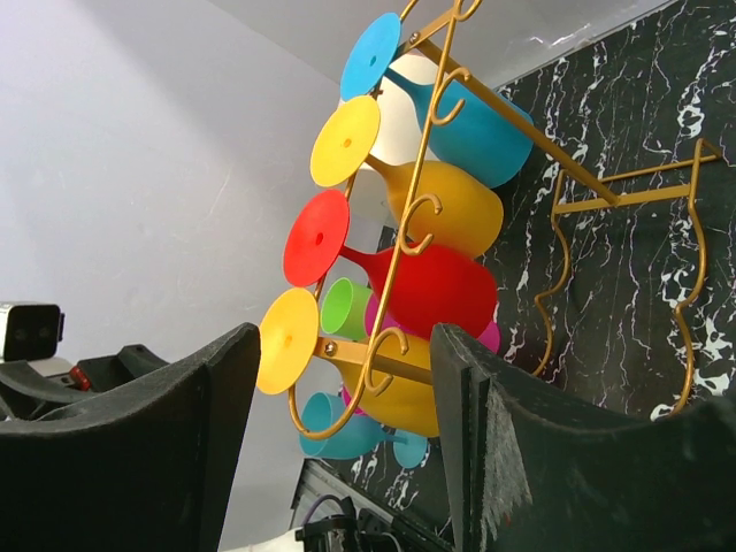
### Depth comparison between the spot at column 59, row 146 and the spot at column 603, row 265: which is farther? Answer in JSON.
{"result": "spot at column 59, row 146"}

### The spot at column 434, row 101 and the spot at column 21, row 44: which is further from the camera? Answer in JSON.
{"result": "spot at column 21, row 44"}

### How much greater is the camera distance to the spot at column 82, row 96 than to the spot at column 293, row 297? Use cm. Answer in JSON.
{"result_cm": 37.2}

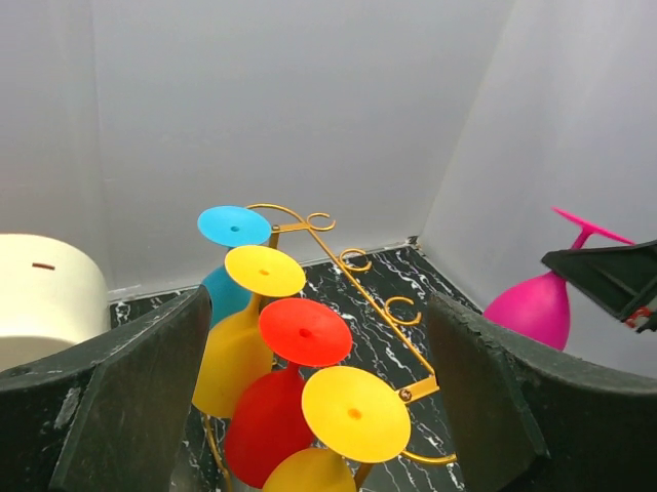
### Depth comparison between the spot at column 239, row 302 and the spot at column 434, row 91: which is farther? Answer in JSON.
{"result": "spot at column 434, row 91"}

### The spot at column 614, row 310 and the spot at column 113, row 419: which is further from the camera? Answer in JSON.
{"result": "spot at column 614, row 310"}

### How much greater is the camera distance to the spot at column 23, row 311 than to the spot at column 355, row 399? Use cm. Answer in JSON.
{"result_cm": 12.2}

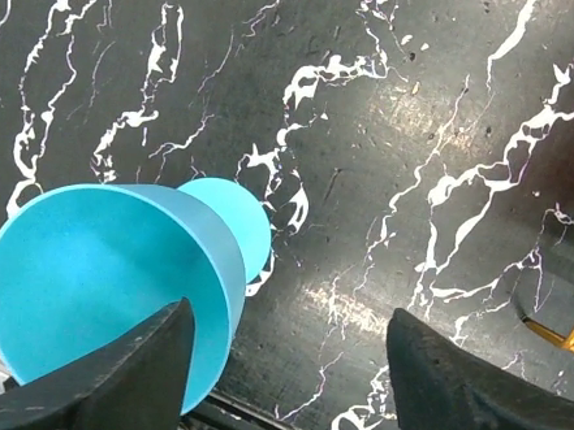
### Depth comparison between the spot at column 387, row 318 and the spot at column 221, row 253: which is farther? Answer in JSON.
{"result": "spot at column 387, row 318"}

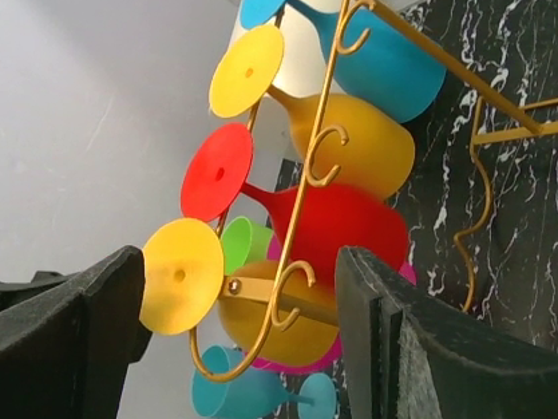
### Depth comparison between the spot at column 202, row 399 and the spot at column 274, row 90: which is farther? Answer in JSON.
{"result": "spot at column 202, row 399"}

